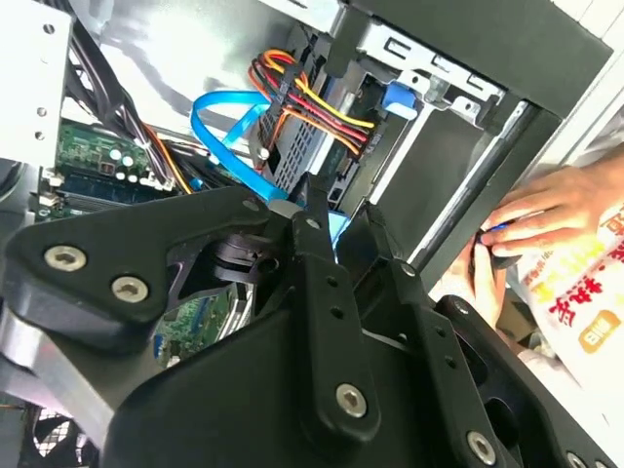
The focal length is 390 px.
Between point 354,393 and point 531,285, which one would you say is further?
point 531,285

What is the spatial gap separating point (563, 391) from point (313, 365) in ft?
2.550

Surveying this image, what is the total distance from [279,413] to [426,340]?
39mm

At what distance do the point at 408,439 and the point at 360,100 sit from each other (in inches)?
6.27

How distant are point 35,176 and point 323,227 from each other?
0.951 feet

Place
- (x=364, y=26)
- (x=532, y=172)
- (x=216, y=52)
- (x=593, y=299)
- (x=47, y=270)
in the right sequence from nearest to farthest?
(x=47, y=270) → (x=364, y=26) → (x=216, y=52) → (x=532, y=172) → (x=593, y=299)

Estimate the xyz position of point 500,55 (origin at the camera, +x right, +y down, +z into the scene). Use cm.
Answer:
(8.3, -7.7, 16.7)

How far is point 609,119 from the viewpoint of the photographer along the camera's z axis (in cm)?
44.4

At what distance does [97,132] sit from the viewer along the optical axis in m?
0.293

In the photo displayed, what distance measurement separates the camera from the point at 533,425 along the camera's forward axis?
8.5 cm

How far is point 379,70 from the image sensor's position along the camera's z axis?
0.589ft

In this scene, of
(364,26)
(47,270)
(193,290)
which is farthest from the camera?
(364,26)

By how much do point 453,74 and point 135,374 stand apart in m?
0.170

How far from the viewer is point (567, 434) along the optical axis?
0.083 m

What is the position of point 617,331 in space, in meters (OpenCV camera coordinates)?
(0.485, 0.156, 0.603)

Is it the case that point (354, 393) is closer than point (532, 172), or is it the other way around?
point (354, 393)

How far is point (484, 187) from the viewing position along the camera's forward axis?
0.690ft

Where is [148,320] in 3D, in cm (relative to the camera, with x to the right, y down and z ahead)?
(-2.7, 1.5, 6.4)

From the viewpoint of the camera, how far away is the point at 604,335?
618 mm

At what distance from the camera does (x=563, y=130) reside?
435 millimetres

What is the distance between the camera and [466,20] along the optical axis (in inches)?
6.09

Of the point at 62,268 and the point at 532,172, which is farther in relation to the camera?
the point at 532,172

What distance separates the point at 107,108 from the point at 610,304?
2.465 feet
